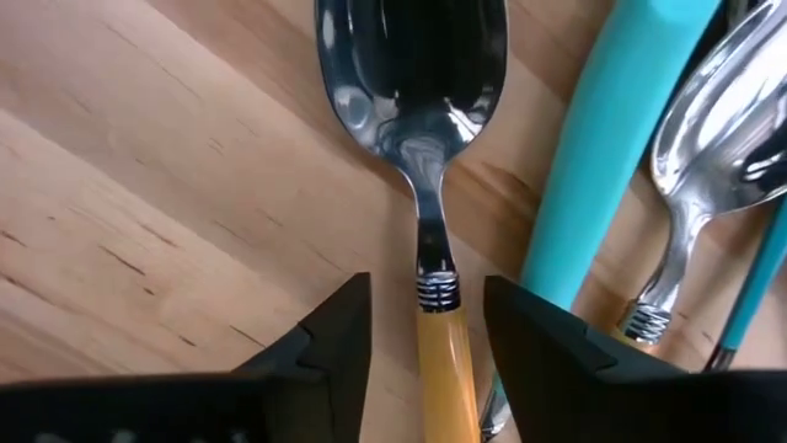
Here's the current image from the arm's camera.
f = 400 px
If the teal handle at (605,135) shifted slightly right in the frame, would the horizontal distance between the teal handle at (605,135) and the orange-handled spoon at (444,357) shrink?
no
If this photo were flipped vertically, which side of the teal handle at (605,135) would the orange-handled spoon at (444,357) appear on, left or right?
left
